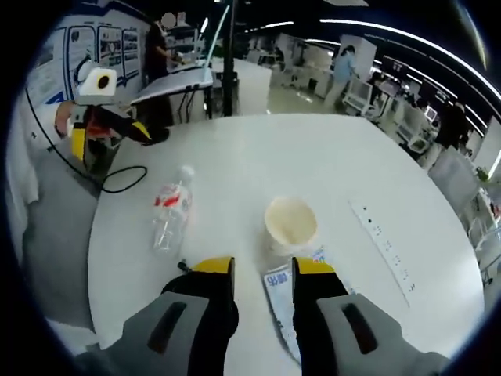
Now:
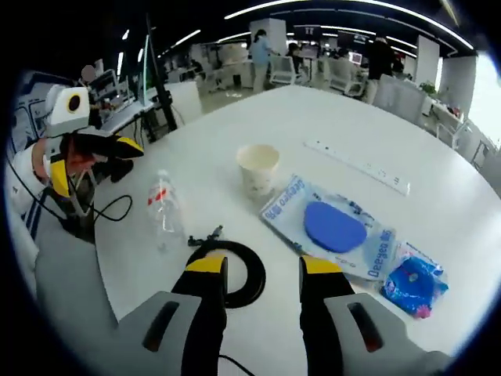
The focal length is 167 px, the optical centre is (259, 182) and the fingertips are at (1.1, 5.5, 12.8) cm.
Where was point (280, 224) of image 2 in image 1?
[277, 295]
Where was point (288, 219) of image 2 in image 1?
[287, 294]
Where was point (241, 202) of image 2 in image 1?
[252, 251]
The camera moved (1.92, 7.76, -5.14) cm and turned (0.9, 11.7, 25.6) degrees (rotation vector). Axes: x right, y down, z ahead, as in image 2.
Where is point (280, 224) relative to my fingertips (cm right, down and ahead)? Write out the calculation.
In image 1: (277, 295)
Lens distortion: too large to triangulate
Estimated depth ≈ 24.5 cm
Right of the camera ≈ 3.2 cm
Down from the camera ≈ 6.4 cm
Offset = (right, down, depth) − fingertips = (3.2, 6.4, 24.5) − (1.1, 5.5, 12.8) = (2.1, 0.9, 11.7) cm
Is that point where the fingertips would close? no
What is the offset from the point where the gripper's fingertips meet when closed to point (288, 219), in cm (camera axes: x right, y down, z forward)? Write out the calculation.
In image 1: (287, 294)
Lens distortion: too large to triangulate
Estimated depth ≈ 25.3 cm
Right of the camera ≈ 4.5 cm
Down from the camera ≈ 5.9 cm
Offset = (right, down, depth) − fingertips = (4.5, 5.9, 25.3) − (1.1, 5.5, 12.8) = (3.4, 0.4, 12.5) cm
Is that point where the fingertips would close? no
